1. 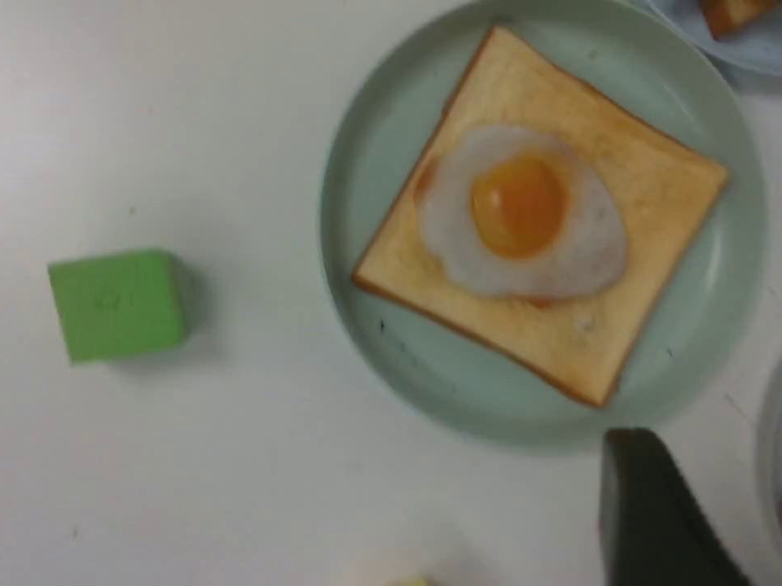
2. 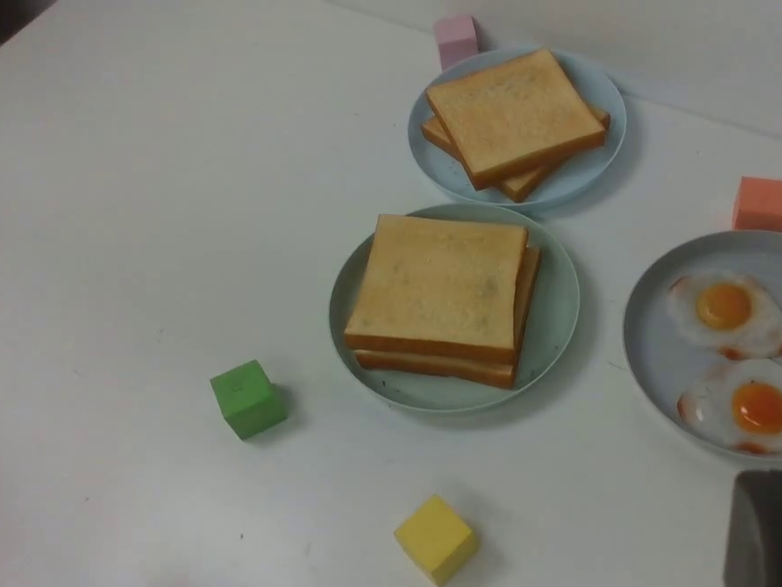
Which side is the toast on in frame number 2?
Right.
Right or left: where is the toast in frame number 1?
Right.
